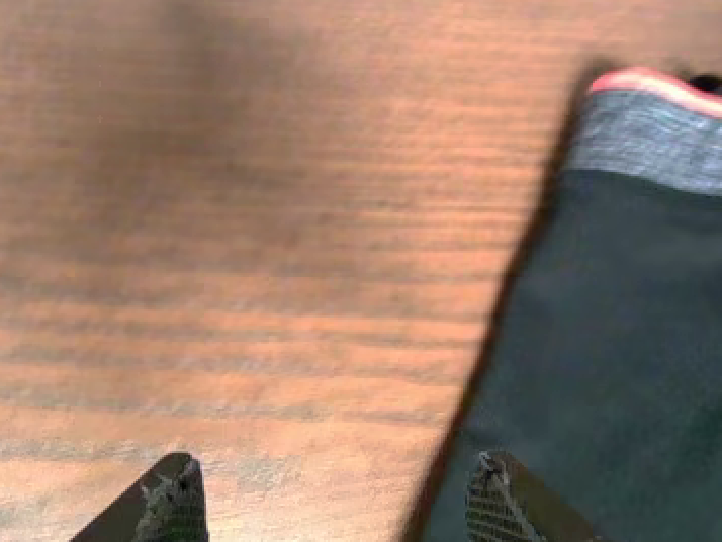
Query: Report the depth value at the spot at <403, 494>.
(A) 22.6 centimetres
(B) 5.0 centimetres
(C) 10.6 centimetres
Result: (A)
Query: For this image, determine the depth of the spot at <290, 512>.
(A) 61.1 centimetres
(B) 30.3 centimetres
(C) 21.4 centimetres
(D) 43.1 centimetres
Result: (C)
Query: How much distance separates the camera from the spot at <118, 363>?
(A) 20.4 centimetres
(B) 13.0 centimetres
Result: (A)
Query: From this vantage point, how far off is the spot at <334, 411>?
(A) 42.4 centimetres
(B) 22.3 centimetres
Result: (B)
